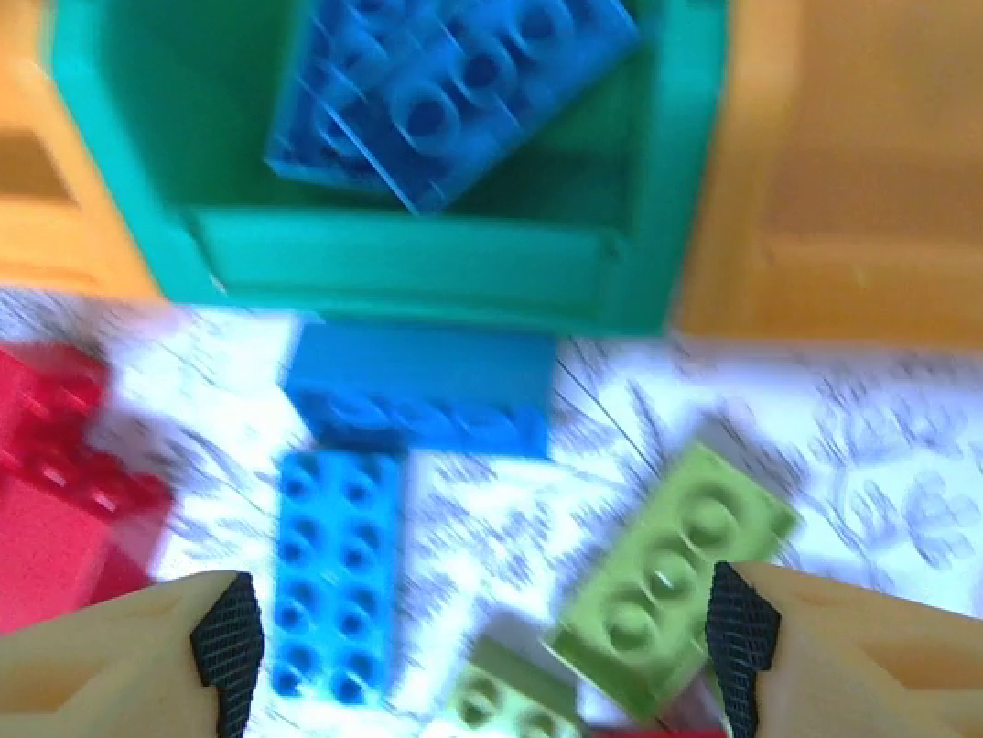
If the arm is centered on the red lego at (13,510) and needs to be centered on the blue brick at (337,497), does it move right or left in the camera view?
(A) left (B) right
B
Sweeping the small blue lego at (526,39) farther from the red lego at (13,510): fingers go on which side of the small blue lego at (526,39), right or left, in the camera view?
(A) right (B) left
B
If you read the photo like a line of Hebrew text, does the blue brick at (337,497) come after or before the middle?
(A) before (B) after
B
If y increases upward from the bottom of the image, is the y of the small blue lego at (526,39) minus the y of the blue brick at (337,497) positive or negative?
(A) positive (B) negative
A
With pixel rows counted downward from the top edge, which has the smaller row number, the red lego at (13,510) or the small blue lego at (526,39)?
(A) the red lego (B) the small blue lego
B
